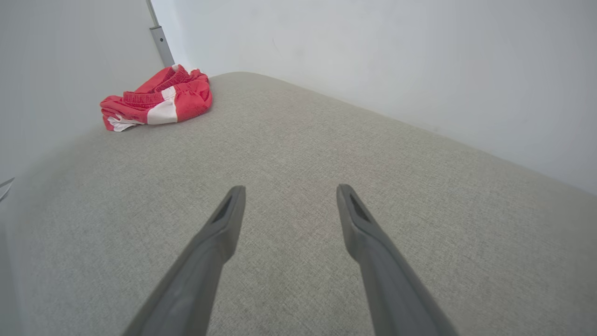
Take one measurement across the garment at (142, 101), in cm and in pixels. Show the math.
Actual size ≈ 17.4 cm
Endpoints: (102, 111), (208, 85)
Apparent size = √((208 − 102)² + (111 − 85)²) = 109 px
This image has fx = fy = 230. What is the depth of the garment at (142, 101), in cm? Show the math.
Depth = focal length × actual size ÷ apparent size = 230 × 17.4 ÷ 109 = 36.7 cm
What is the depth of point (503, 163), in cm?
27.2
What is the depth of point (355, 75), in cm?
52.6
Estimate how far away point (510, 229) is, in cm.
19.8
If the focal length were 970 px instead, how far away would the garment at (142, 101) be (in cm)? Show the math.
Depth = focal length × actual size ÷ apparent size = 970 × 17.4 ÷ 109 = 154.8 cm
